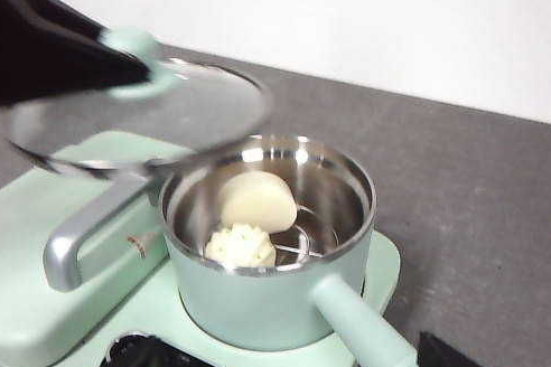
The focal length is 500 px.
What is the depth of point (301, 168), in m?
0.410
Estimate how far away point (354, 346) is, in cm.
30.0
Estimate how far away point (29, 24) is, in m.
0.252
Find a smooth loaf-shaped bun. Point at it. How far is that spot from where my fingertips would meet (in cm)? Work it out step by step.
Where the fingertips would meet: pixel (292, 351), depth ≈ 12.3 cm
Smooth loaf-shaped bun: pixel (255, 198), depth ≈ 39.3 cm
Ahead = object depth − fingertip depth = 39.3 − 12.3 = 27.0 cm
Right of the fingertips ≈ -2.7 cm
Down from the fingertips ≈ -5.4 cm
Straight-line distance = √(ahead² + right² + down²) = √(27.0² + (-2.7)² + (-5.4)²) = 27.7 cm
